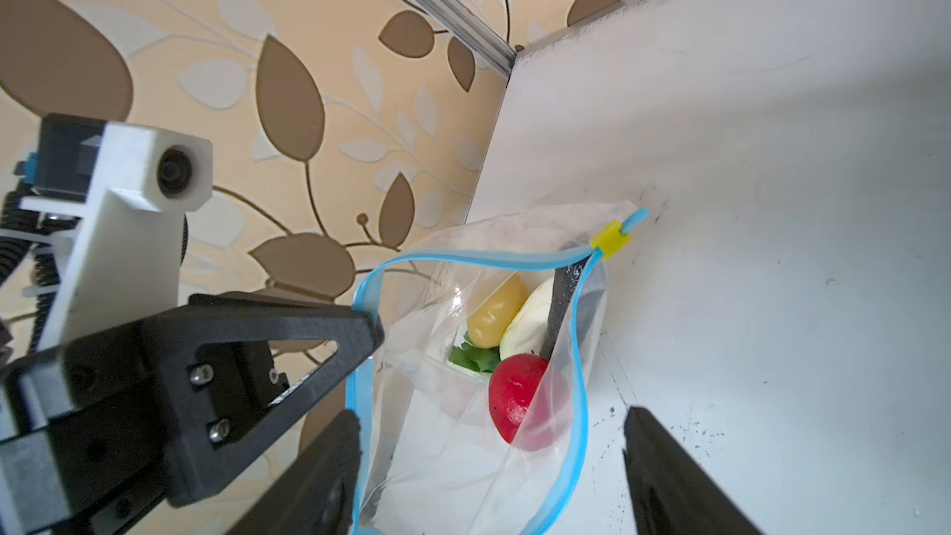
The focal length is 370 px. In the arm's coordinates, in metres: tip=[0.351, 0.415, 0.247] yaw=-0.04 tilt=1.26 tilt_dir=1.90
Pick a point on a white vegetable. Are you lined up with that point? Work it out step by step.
White vegetable: at (525, 333)
Going straight down, the gripper lands at: (778, 471)
Offset right in the image ≈ -0.143 m
Offset up in the image ≈ 0.103 m
Image right, in the arm's axes = (cos(yaw), sin(yaw)) = (cos(-0.04), sin(-0.04)) = (0.999, -0.040)
Image up, in the arm's axes = (-sin(yaw), cos(yaw)) = (0.040, 0.999)
Move = offset right × image right + offset up × image up = -0.143 × (0.999, -0.040) + 0.103 × (0.040, 0.999) = (-0.139, 0.109) m
New position = tip + move = (0.351, 0.415) + (-0.139, 0.109) = (0.212, 0.524) m
Distance to move = √((-0.139)² + 0.109²) = 0.177 m
Lined up (within 0.02 m)? 0.177 ≥ 0.02, so no
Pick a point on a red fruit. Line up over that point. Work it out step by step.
Red fruit: at (517, 375)
Going straight down, the gripper lands at: (778, 471)
Offset right in the image ≈ -0.127 m
Offset up in the image ≈ 0.061 m
Image right, in the arm's axes = (cos(yaw), sin(yaw)) = (cos(-0.04), sin(-0.04)) = (0.999, -0.040)
Image up, in the arm's axes = (-sin(yaw), cos(yaw)) = (0.040, 0.999)
Move = offset right × image right + offset up × image up = -0.127 × (0.999, -0.040) + 0.061 × (0.040, 0.999) = (-0.124, 0.066) m
New position = tip + move = (0.351, 0.415) + (-0.124, 0.066) = (0.227, 0.481) m
Distance to move = √((-0.124)² + 0.066²) = 0.140 m
Lined up before moving (within 0.02 m)? 0.140 ≥ 0.02, so no
